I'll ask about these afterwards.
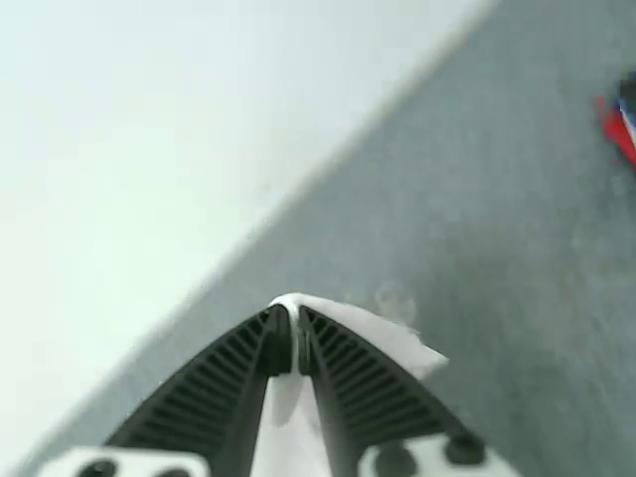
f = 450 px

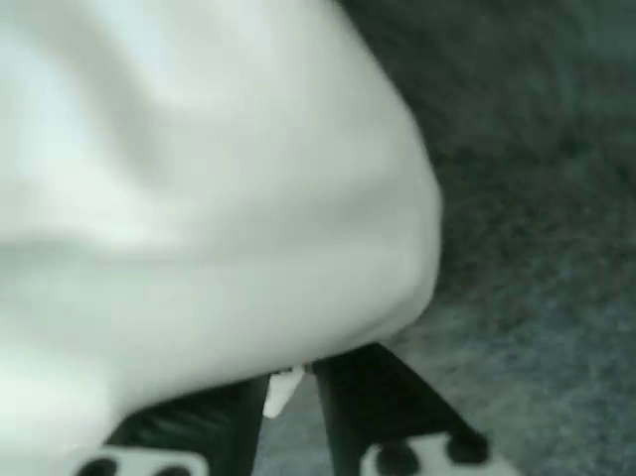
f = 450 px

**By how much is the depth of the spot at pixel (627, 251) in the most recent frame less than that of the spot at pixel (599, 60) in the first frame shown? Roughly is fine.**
33 cm

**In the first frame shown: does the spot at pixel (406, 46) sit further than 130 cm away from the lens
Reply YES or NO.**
NO

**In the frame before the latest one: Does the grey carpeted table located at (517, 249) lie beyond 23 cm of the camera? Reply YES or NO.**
YES

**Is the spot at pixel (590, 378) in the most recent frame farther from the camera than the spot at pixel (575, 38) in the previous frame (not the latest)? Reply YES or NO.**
NO

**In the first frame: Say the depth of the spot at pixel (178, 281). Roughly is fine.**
Approximately 52 cm

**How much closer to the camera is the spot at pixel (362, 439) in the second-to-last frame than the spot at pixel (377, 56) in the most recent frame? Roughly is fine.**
3 cm

